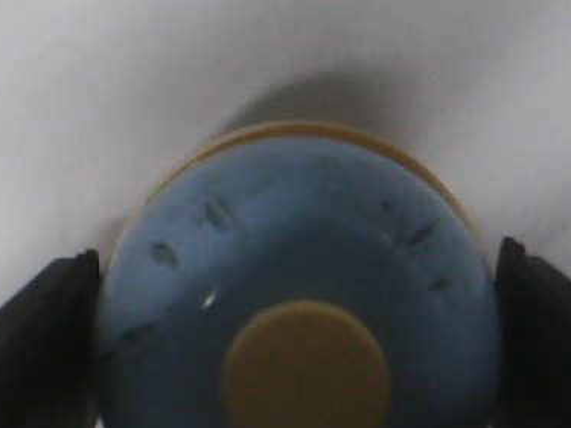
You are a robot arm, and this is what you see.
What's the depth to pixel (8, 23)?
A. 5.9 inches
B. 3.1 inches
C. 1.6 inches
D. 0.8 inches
A.
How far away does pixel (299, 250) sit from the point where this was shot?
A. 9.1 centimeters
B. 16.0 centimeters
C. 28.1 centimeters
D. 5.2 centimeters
A.
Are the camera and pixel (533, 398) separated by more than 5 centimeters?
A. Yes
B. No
A.
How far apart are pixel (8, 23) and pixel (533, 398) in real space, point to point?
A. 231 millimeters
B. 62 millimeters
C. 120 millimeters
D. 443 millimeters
C.
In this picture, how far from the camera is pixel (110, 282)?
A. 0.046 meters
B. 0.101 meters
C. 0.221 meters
B.
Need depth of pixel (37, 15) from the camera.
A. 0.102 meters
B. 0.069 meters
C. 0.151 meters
C.
